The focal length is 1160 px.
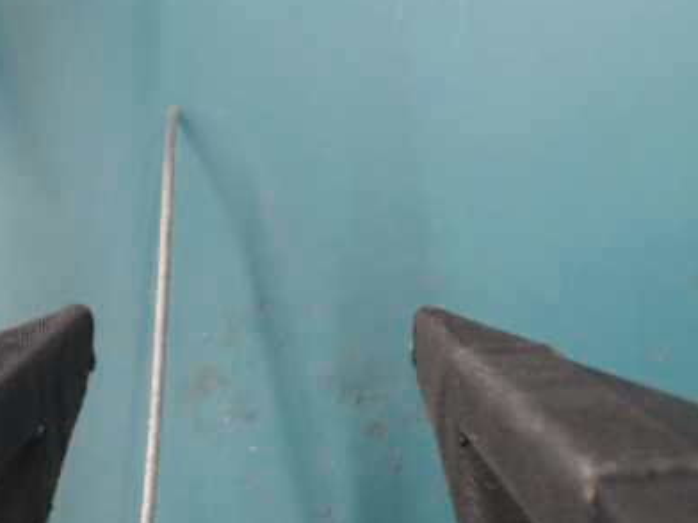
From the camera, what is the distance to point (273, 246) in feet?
0.791

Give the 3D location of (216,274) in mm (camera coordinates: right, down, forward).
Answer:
(-27, 3, 238)

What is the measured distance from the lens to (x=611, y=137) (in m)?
0.252

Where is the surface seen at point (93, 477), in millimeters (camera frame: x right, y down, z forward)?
(-50, 42, 223)

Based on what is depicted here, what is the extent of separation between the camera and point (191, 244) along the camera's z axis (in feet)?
0.789

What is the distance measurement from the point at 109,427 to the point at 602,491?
0.151 m

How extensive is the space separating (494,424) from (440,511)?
0.110m

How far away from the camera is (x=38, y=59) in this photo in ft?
0.831

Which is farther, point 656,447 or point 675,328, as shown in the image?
point 675,328

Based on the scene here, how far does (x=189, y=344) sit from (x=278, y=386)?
0.020 meters

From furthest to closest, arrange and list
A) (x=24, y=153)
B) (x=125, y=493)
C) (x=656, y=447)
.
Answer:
(x=24, y=153) → (x=125, y=493) → (x=656, y=447)

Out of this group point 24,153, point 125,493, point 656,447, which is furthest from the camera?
point 24,153

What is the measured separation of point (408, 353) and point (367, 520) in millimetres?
35

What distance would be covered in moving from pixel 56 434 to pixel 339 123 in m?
0.129

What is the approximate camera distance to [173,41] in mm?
256

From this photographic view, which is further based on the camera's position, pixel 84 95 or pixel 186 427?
pixel 84 95

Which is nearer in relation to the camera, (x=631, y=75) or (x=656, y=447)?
(x=656, y=447)

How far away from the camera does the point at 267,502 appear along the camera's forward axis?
0.732 ft

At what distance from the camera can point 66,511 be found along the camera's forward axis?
0.220 meters

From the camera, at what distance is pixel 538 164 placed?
0.250 metres

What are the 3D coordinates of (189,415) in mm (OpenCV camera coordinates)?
(-32, 31, 228)

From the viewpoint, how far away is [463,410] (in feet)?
0.429
